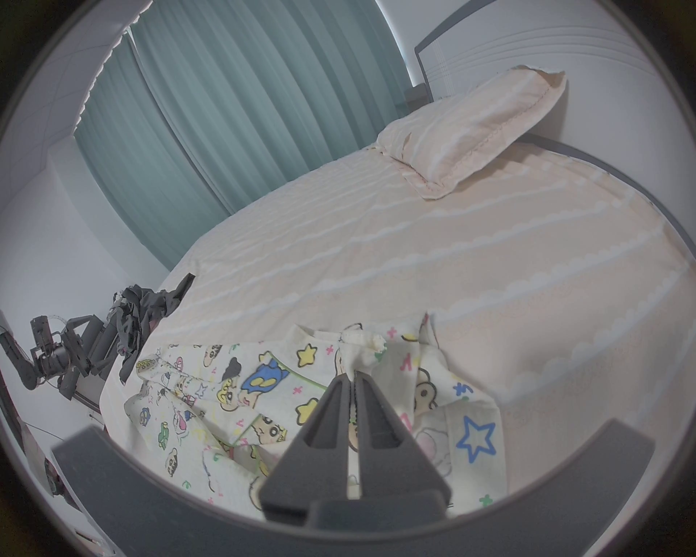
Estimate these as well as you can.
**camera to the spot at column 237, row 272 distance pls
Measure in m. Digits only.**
0.405

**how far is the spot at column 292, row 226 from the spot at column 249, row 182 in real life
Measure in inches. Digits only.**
51.3

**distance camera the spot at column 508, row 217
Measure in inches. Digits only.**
7.7

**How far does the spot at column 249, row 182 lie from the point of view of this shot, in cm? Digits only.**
134.0

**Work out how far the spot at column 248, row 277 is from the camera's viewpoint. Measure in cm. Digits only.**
35.8

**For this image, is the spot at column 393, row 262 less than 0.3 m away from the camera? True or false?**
True.

